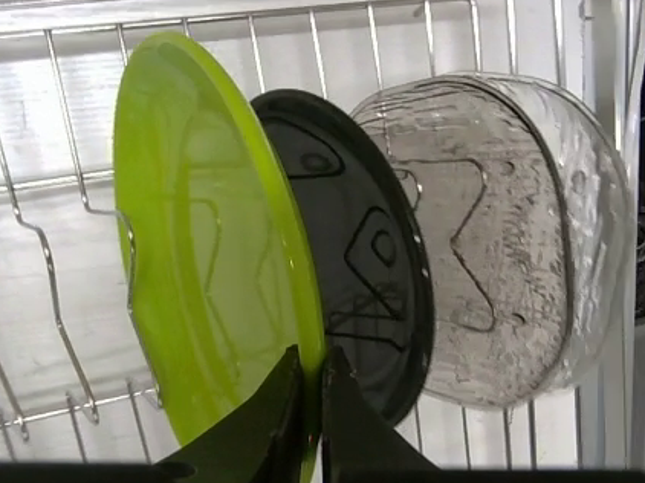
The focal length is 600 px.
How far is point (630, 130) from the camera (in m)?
0.43
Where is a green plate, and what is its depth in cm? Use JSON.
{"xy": [226, 294], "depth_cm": 19.8}
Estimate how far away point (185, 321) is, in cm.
22.9
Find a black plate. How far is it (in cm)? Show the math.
Location: (356, 210)
Endpoints: (313, 95), (412, 407)
Apparent size = √((412 − 313)² + (407 − 95)²) = 327 px
True size ≈ 12.0 cm
Depth = focal length × true size / apparent size = 600 × 12.0 / 327 = 22.0 cm
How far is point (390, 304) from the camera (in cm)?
21.9
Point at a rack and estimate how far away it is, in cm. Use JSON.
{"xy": [2, 355], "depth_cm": 30.1}
